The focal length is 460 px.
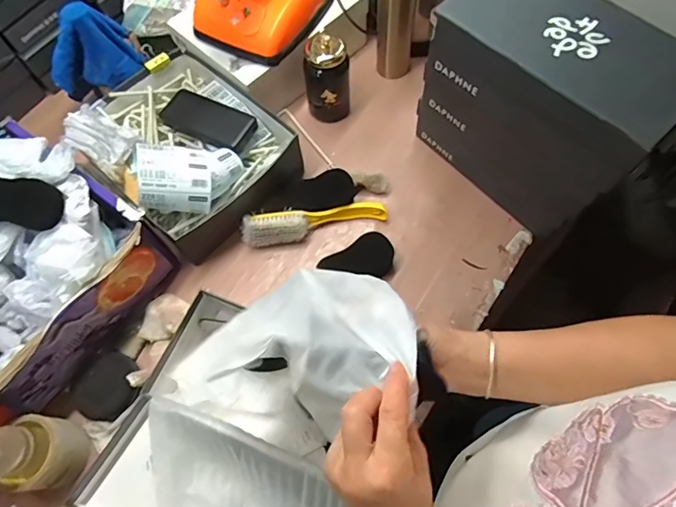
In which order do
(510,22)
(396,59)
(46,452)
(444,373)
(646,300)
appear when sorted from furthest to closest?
(646,300), (396,59), (46,452), (510,22), (444,373)

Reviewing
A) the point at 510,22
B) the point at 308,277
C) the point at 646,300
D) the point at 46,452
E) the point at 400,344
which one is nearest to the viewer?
the point at 400,344

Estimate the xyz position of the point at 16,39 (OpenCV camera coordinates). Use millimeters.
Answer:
(-574, -382, 821)

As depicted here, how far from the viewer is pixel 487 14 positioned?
53.7cm

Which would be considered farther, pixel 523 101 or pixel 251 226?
pixel 251 226

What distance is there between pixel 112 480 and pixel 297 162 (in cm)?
53.9

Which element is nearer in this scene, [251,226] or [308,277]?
[308,277]

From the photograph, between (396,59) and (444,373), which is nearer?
(444,373)

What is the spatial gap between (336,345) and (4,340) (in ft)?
1.71

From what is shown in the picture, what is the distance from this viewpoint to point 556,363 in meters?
0.39

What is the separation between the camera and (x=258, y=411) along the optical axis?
0.64 meters

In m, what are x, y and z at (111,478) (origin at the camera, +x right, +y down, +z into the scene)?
(-0.315, 0.313, 0.640)

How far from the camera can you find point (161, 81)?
0.82m

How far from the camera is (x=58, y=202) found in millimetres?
607

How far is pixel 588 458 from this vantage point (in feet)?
0.92

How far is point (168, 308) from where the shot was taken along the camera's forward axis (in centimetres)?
70.8

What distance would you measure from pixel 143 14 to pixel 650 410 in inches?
38.48

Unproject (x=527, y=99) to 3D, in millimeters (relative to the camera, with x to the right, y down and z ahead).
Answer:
(224, -182, 543)

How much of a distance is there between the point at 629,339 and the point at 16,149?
75.5 cm

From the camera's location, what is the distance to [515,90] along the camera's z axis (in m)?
0.55

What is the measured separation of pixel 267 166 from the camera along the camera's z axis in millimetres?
723

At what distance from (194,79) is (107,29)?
0.511 ft

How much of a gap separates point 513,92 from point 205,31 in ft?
1.72
